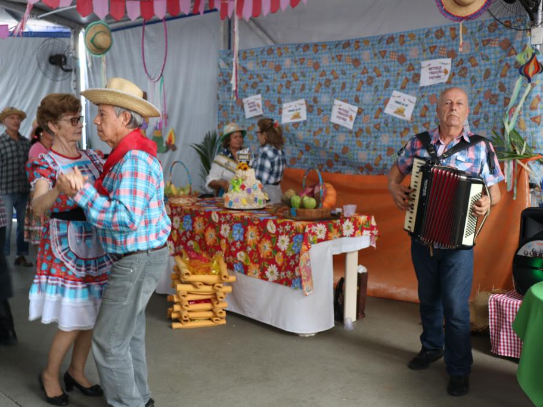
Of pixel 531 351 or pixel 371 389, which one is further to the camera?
pixel 371 389

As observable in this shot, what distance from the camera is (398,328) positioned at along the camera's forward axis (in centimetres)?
426

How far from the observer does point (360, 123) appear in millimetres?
5356

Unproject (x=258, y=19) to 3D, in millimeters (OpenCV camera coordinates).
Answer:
(-137, -2014, 6151)

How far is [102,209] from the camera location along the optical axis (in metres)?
2.28

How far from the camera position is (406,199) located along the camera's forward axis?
10.7 feet

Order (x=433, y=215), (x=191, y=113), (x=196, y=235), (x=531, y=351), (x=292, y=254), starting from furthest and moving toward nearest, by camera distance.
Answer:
(x=191, y=113), (x=196, y=235), (x=292, y=254), (x=433, y=215), (x=531, y=351)

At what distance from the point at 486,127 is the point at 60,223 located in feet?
11.2

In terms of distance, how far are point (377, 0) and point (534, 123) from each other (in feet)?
6.25

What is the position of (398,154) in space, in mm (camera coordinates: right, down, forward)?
(800, -312, 3521)

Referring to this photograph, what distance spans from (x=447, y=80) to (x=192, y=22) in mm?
3608

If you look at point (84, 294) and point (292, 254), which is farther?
point (292, 254)

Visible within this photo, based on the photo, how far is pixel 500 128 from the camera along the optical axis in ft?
14.7

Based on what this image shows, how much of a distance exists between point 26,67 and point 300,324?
7411 mm

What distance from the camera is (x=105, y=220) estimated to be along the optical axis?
228 centimetres

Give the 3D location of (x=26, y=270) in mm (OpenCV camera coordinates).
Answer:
(-2620, 720, 6032)

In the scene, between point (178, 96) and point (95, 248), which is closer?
point (95, 248)

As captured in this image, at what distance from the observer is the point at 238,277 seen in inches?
173

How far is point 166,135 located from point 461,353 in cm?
531

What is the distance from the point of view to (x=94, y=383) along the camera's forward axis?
3286 mm

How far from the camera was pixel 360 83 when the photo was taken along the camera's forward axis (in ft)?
17.5

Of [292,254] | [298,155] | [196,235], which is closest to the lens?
[292,254]

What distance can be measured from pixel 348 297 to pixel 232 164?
1743mm
